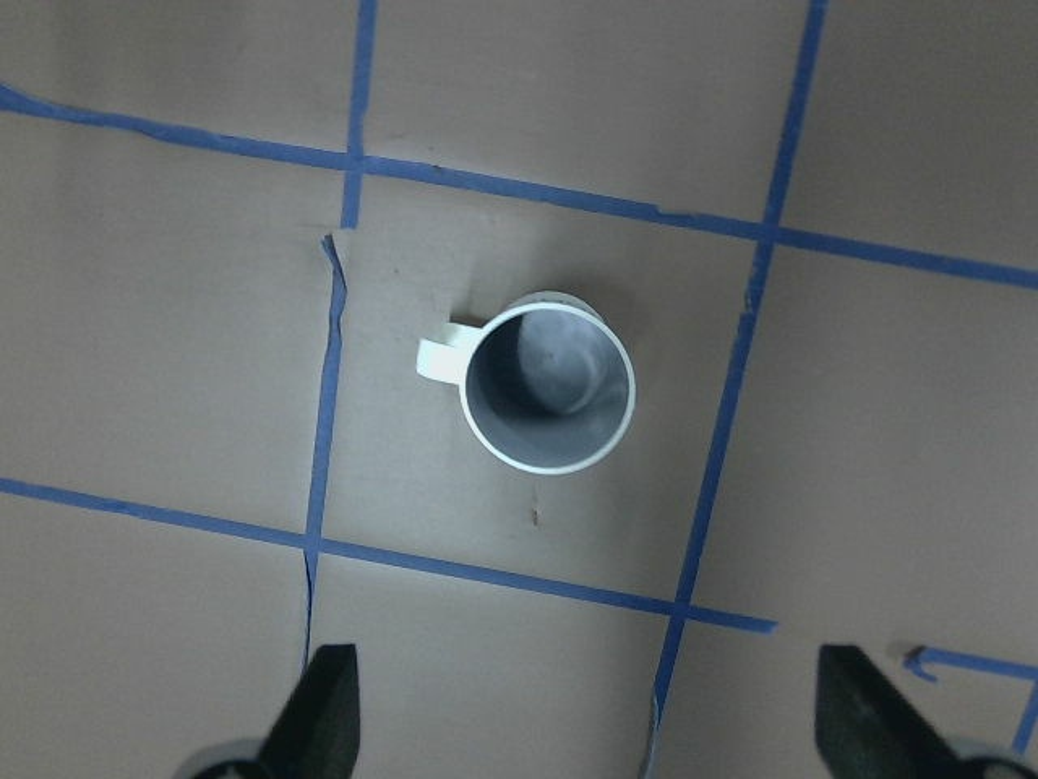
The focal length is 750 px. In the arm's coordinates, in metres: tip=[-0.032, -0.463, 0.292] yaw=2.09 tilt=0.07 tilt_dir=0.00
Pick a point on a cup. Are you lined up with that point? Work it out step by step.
Cup: pixel (549, 387)
Spot straight below the gripper: (564, 401)
Offset right in the image ≈ -0.009 m
Offset up in the image ≈ 0.009 m
Image right, in the arm's axes = (cos(yaw), sin(yaw)) = (cos(2.09), sin(2.09)) = (-0.496, 0.868)
Image up, in the arm's axes = (-sin(yaw), cos(yaw)) = (-0.868, -0.496)
Move = offset right × image right + offset up × image up = -0.009 × (-0.496, 0.868) + 0.009 × (-0.868, -0.496) = (-0.003, -0.012) m
Target = tip + move = (-0.032, -0.463) + (-0.003, -0.012) = (-0.035, -0.475) m
Distance to move = √((-0.003)² + (-0.012)²) = 0.012 m
Lined up (within 0.02 m)? 0.012 < 0.02, so yes
